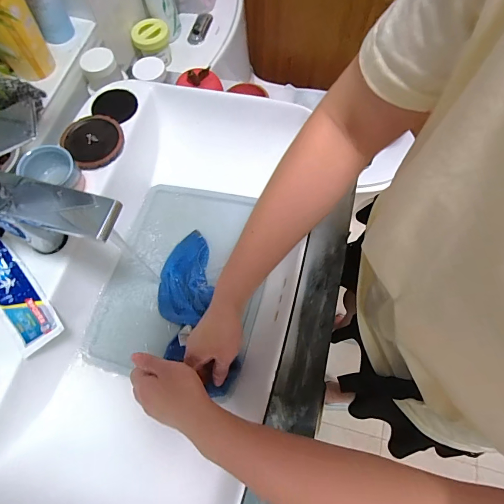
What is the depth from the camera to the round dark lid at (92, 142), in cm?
50.6
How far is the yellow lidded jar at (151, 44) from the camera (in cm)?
77.7
